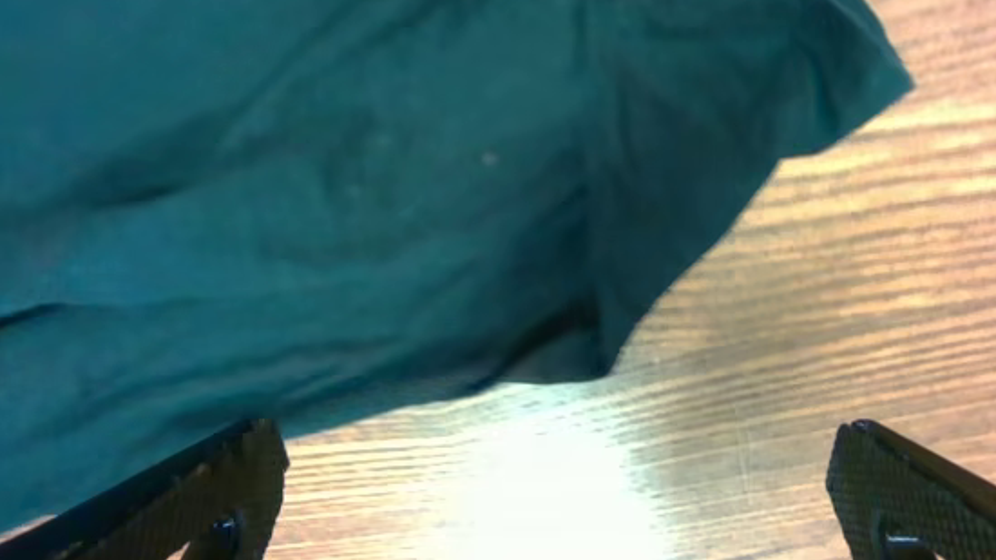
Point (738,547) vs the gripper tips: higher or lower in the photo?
Point (738,547) is lower in the photo.

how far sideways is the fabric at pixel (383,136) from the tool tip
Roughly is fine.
Probably 0.07 meters left.

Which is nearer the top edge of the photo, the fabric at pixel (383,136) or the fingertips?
The fabric at pixel (383,136) is nearer the top of the photo than the fingertips.

